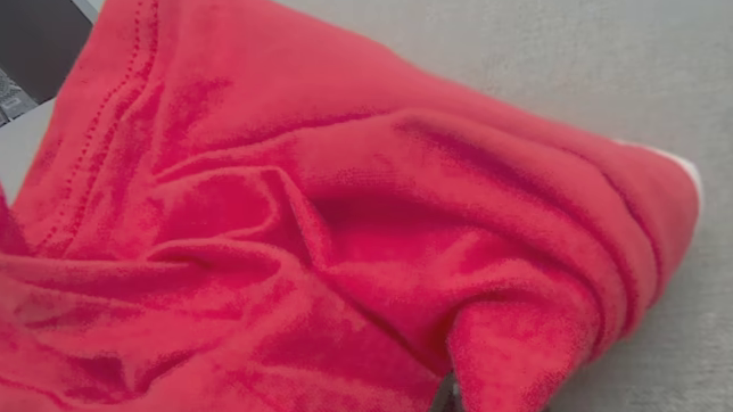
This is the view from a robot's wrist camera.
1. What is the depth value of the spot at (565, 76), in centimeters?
19.2
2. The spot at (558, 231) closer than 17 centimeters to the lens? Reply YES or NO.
YES
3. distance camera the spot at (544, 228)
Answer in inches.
3.7
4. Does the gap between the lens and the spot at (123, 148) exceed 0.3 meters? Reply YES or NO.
NO
